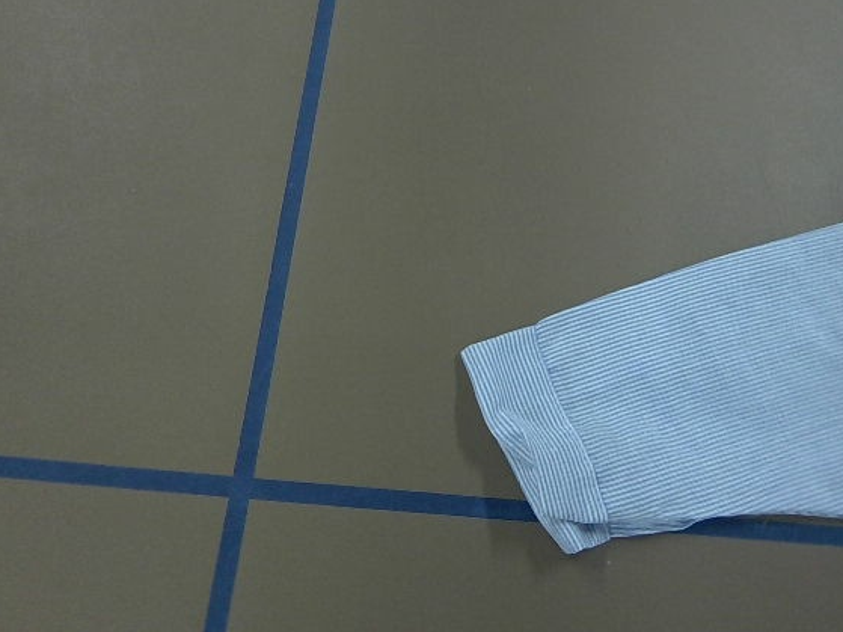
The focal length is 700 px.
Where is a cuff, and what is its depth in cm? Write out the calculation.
Location: (536, 436)
Opposite edges: (494, 338), (584, 548)
Size in pixels = sqrt((584 - 494)^2 + (548 - 338)^2) = 228 px
True size: about 11.3 cm
Distance from the camera = focal length * true size / size in pixels = 700 * 11.3 / 228 = 34.7 cm
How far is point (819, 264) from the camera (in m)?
0.415
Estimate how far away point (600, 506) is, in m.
0.345
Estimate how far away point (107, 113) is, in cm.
40.4
